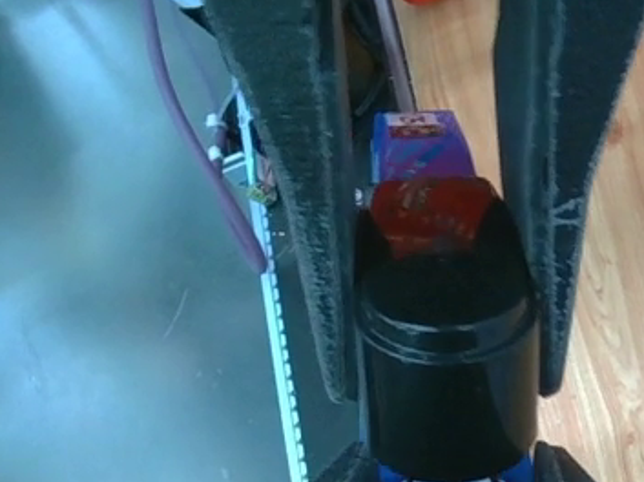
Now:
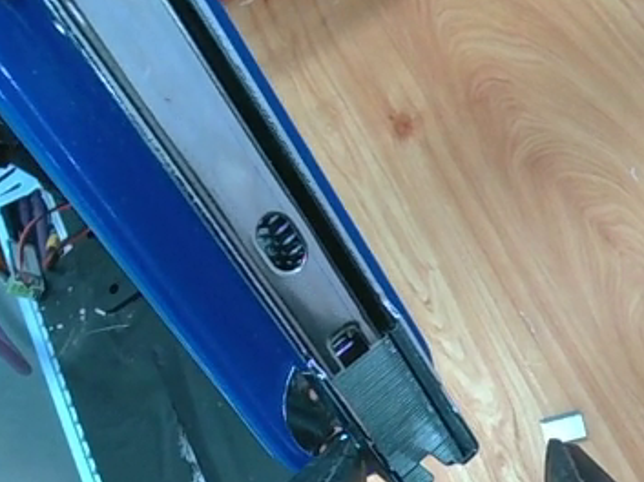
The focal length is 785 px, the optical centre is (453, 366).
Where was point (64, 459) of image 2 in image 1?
[264, 343]
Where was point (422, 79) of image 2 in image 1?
[641, 94]
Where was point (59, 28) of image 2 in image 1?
moved
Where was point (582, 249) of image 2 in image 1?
out of view
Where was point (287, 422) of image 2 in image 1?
moved
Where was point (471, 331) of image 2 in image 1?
[631, 325]
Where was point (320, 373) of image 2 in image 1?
moved
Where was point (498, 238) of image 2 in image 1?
out of view
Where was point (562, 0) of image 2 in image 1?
out of view
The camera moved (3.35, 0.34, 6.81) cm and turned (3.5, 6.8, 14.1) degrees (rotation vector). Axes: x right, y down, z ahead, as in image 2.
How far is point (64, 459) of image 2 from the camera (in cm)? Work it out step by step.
Match in image 1: (264, 343)
Lens distortion: small
Corrected for the turn = (264, 343) rotated by (-3.5, -6.8, -14.1) degrees = (169, 451)
Shift in x = 169 - 64 = 105 px
Pixels from centre = 169 - 453 = -284 px
Depth = (focal length × move right - pixels from centre × move ahead) / shift = (785 × 3.35 - (-284) × 6.81) / 105 = (2629.75 - (-1934.04)) / 105 = 4563.79 / 105 = 43.5 cm
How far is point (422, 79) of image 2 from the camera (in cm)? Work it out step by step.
Match in image 1: (641, 94)
Lens distortion: small
Corrected for the turn = (641, 94) rotated by (-3.5, -6.8, -14.1) degrees = (480, 125)
Shift in x = 480 - 422 = 58 px
Pixels from centre = 480 - 453 = 27 px
Depth = (focal length × move right - pixels from centre × move ahead) / shift = (785 × 3.35 - 27 × 6.81) / 58 = (2629.75 - 183.87) / 58 = 2445.88 / 58 = 42.2 cm
